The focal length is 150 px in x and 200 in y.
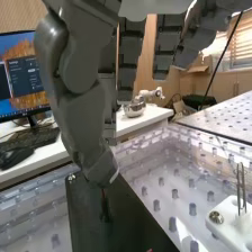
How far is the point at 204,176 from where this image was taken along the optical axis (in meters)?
0.18

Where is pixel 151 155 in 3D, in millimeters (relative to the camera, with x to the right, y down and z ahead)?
(38, 37, 252)

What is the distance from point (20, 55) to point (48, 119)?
1.247 feet

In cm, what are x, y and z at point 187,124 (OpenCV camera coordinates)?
(13.2, -0.2, 34.1)

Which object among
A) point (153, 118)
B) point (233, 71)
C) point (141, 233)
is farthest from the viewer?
point (233, 71)

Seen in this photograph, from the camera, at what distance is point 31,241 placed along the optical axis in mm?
151

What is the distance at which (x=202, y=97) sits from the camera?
90.31 inches

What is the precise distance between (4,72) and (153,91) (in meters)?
2.27

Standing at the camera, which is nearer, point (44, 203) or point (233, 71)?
point (44, 203)

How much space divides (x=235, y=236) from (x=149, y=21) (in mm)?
3208

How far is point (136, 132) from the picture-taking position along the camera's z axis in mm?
669

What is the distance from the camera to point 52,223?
0.546 feet

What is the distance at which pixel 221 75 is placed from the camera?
246.5cm

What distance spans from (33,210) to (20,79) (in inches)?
30.80

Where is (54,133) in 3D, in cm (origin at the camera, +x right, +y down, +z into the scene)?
(-33.0, 2.7, 69.3)

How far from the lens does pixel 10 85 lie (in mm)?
777

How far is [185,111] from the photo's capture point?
8.312 feet

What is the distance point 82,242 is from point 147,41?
10.223 feet

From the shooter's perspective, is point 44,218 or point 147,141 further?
point 147,141

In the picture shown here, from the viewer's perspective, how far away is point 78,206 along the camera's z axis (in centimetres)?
16.5

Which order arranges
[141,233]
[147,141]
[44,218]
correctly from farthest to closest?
1. [147,141]
2. [44,218]
3. [141,233]

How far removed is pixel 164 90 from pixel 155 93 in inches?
21.11
